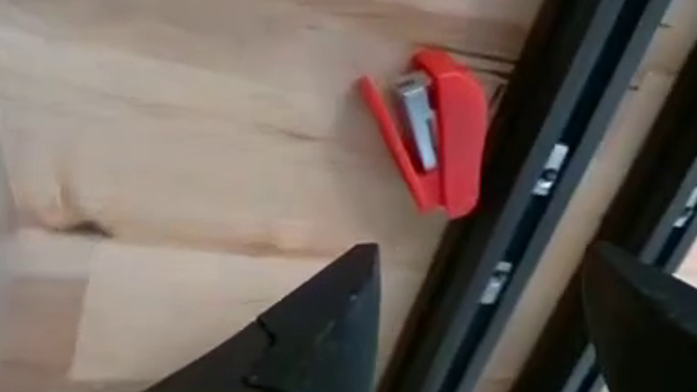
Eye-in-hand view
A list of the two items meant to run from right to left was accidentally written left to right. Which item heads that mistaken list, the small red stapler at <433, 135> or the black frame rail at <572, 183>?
the small red stapler
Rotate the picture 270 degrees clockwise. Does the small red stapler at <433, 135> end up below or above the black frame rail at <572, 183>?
below
